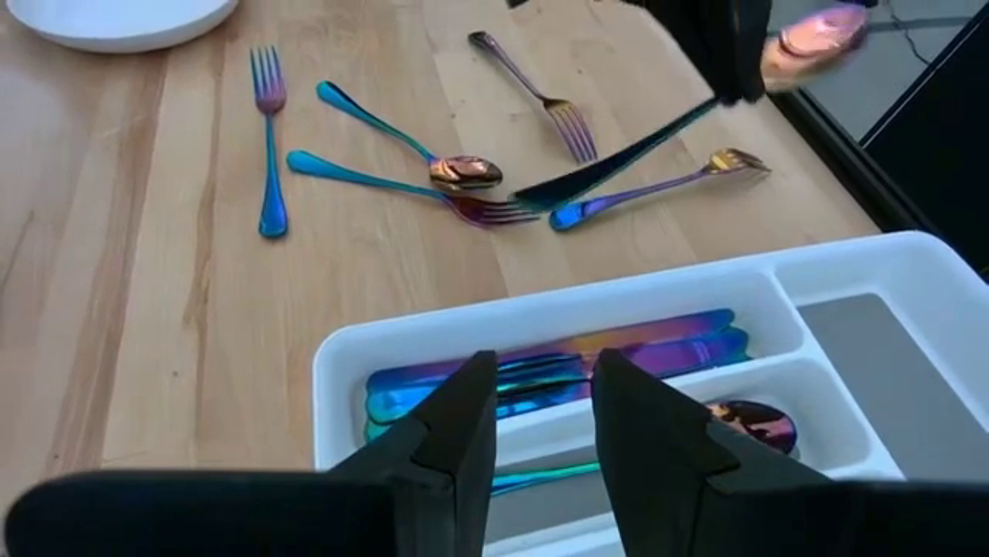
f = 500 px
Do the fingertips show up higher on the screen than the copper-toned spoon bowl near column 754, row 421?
Yes.
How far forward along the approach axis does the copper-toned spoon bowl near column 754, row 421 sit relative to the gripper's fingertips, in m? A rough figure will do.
Only counting the approach direction, the copper-toned spoon bowl near column 754, row 421 is forward of the fingertip plane by 0.12 m.
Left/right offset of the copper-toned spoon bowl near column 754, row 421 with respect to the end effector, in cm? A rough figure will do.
Seen from the wrist camera, the copper-toned spoon bowl near column 754, row 421 is offset from the fingertips by 12 cm to the right.
